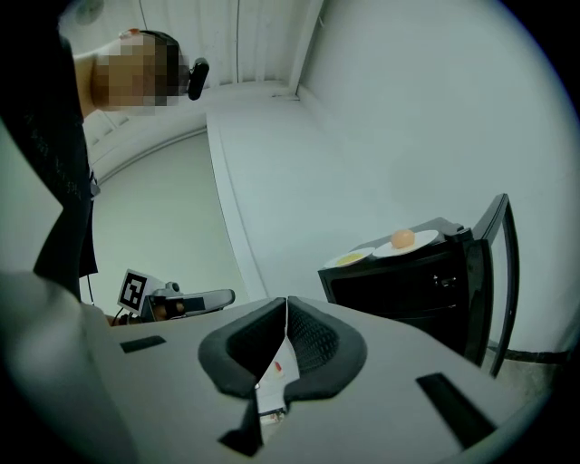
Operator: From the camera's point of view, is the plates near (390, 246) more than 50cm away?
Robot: No.
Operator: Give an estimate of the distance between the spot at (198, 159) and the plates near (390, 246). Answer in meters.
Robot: 1.468m.
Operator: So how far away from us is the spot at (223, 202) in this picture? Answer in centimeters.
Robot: 79.0cm.
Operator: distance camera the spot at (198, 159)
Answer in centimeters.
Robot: 102.0cm.
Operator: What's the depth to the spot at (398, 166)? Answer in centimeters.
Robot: 67.9cm.
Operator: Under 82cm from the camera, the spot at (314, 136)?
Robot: No.
